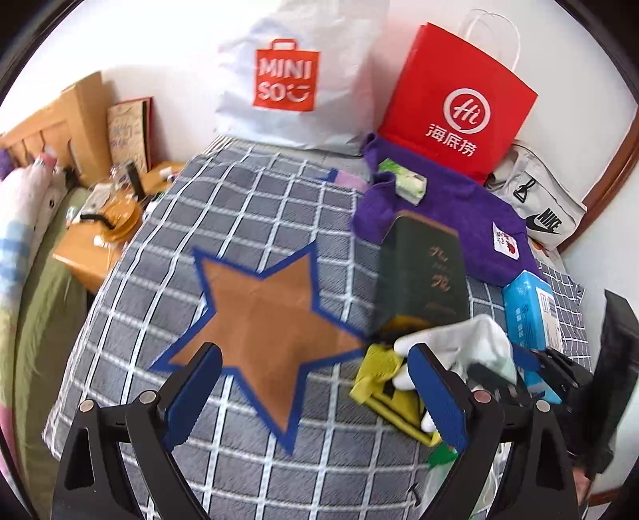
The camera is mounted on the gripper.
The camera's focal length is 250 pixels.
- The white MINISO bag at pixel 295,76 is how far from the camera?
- 22.3 cm
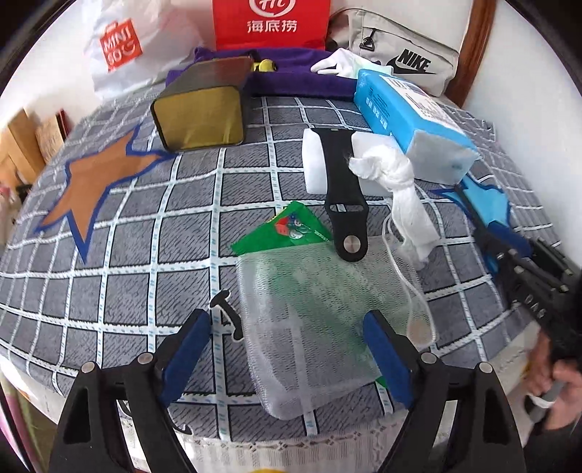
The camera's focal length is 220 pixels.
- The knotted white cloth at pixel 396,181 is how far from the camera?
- 12.4 cm
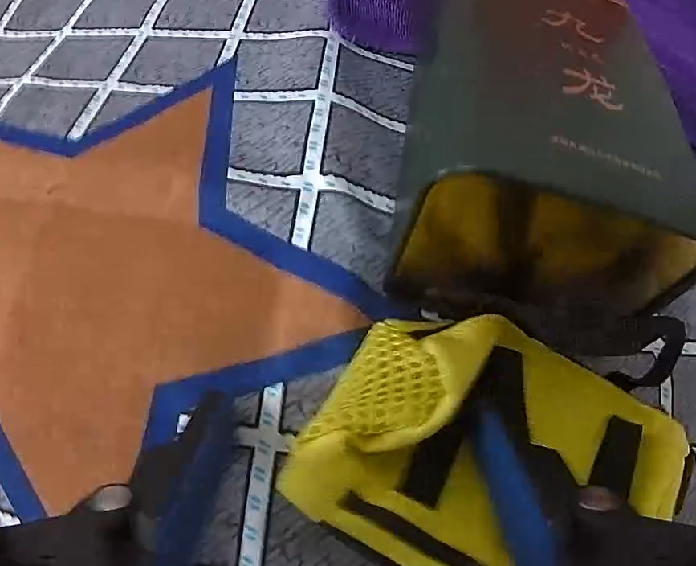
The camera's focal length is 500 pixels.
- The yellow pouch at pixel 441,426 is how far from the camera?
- 10.5 cm
